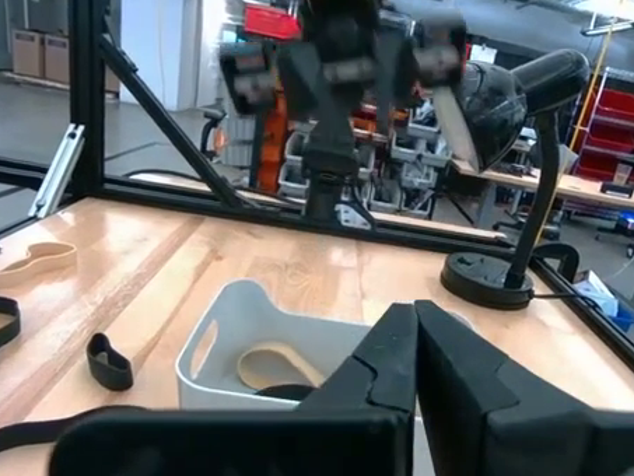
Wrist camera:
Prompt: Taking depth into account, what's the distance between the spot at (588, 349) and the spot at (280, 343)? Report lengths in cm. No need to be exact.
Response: It's about 36 cm.

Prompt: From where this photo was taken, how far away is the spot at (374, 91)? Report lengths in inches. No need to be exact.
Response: That's 13 in.

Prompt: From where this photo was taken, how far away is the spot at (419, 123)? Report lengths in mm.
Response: Looks like 2158 mm.

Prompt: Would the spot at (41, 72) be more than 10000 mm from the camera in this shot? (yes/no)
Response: no

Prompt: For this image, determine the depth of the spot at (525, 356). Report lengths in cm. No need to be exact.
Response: Close to 46 cm.

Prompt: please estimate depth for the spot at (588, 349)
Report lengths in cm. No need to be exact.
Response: That's 49 cm.

